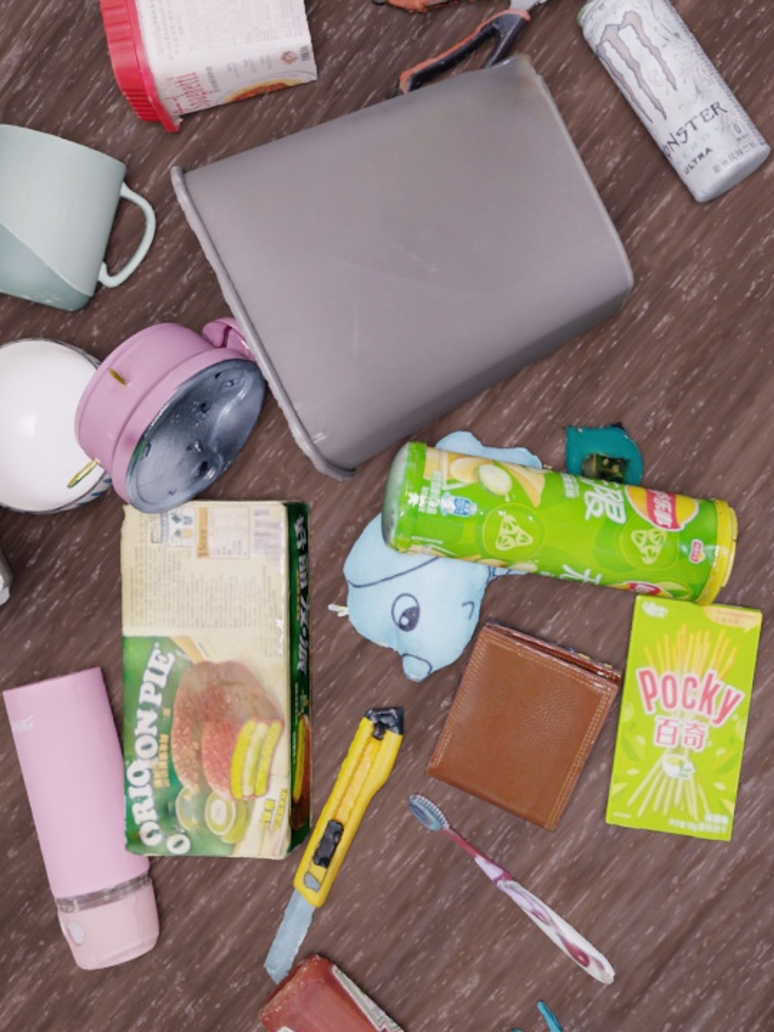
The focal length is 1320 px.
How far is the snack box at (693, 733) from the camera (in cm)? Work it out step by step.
Edges: (700, 605), (667, 833)
Real span parallel to the image plane ~ 15.5 cm
Apparent span = sqrt((700 - 667)**2 + (833 - 605)**2) = 230 px
Distance = focal length * real span / apparent span = 1320 * 15.5 / 230 = 89.0 cm
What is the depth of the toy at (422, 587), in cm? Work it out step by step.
Edges: (517, 446), (409, 680)
Real span parallel to the image plane ~ 17.3 cm
Apparent span = sqrt((517 - 409)**2 + (680 - 446)**2) = 258 px
Distance = focal length * real span / apparent span = 1320 * 17.3 / 258 = 88.5 cm
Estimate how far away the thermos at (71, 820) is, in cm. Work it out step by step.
Edges: (50, 679), (120, 964)
Real span parallel to the image plane ~ 20.3 cm
Apparent span = sqrt((120 - 50)**2 + (964 - 679)**2) = 293 px
Distance = focal length * real span / apparent span = 1320 * 20.3 / 293 = 91.5 cm
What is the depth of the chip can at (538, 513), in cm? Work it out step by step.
Edges: (383, 493), (734, 560)
Real span parallel to the image plane ~ 22.7 cm
Apparent span = sqrt((734 - 383)**2 + (560 - 493)**2) = 357 px
Distance = focal length * real span / apparent span = 1320 * 22.7 / 357 = 83.9 cm
